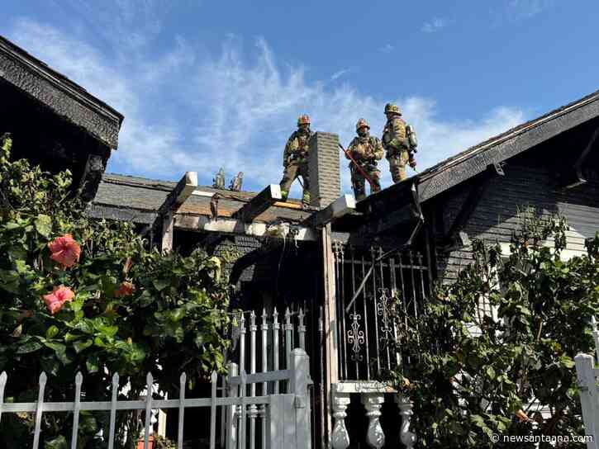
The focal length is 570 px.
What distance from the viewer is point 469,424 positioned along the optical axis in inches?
178

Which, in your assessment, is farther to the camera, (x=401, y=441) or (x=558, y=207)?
(x=558, y=207)

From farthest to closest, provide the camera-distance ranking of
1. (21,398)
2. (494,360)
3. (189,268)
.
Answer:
(494,360) > (189,268) > (21,398)

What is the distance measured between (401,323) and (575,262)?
5.77ft

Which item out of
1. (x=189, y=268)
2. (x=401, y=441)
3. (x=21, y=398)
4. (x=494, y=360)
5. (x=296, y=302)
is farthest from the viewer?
(x=296, y=302)

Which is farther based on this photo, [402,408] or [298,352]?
[402,408]

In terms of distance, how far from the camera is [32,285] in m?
3.12

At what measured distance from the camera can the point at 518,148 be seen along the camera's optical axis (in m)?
7.99

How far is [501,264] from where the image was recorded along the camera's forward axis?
547cm

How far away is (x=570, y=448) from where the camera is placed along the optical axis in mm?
4547

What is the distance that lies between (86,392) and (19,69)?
11.0 ft

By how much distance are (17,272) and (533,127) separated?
7.21 m

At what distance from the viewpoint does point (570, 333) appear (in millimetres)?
4723

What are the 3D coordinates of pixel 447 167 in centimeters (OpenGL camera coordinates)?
(188, 72, -721)

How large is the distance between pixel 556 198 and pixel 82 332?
345 inches

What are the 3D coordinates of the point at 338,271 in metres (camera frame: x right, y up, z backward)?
(0.47, -0.57, -6.82)

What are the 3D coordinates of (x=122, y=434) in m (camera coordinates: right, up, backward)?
(-1.05, -1.24, -3.36)

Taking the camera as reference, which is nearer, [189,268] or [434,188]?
[189,268]

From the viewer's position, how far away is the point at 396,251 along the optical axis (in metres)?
6.99

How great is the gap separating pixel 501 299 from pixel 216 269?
2.62 meters

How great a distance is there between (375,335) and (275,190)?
2.54 m

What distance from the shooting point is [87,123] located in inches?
205

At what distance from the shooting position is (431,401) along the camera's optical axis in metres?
4.94
